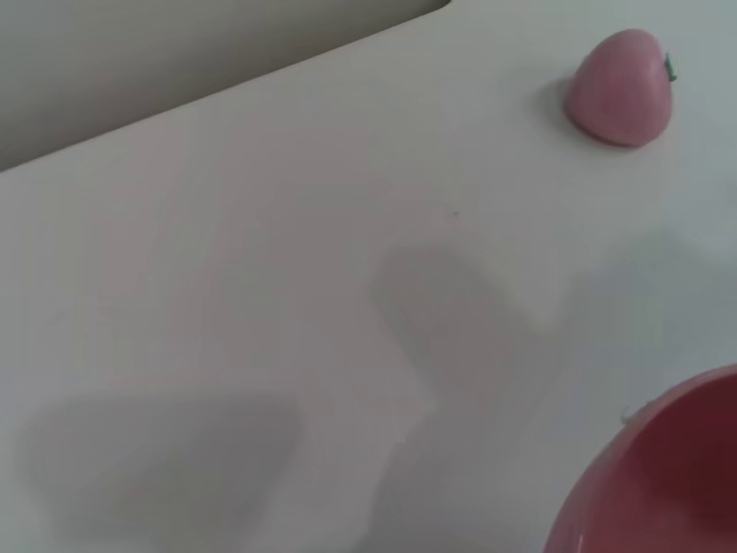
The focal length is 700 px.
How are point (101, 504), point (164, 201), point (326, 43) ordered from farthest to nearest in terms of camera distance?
point (326, 43), point (164, 201), point (101, 504)

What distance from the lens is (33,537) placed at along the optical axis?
258 mm

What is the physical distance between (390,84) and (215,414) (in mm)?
231

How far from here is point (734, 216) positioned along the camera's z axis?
0.409 meters

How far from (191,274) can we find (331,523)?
13.0 cm

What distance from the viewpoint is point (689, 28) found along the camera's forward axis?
508mm

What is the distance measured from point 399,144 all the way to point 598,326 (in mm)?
146

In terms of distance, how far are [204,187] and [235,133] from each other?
42 mm

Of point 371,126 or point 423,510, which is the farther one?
point 371,126

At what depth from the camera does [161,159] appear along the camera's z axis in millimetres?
364

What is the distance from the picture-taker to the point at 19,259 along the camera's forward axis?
319 mm

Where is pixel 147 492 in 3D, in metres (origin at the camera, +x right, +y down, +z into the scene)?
(-0.082, 0.082, 0.273)

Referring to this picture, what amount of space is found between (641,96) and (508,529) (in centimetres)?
25.3

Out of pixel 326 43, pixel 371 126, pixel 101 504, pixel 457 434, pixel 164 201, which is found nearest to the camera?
pixel 101 504

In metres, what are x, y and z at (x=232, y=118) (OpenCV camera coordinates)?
(-0.071, -0.089, 0.388)

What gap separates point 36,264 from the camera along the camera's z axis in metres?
0.319

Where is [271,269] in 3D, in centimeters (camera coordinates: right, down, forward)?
(-4.3, -0.5, 33.8)

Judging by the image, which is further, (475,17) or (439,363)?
(475,17)

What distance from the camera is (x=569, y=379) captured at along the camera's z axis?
0.331 m

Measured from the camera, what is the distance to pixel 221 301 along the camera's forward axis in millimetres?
324

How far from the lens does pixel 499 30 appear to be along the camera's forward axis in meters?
0.470

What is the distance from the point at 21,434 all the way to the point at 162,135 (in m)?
0.170

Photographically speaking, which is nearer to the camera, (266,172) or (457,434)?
(457,434)
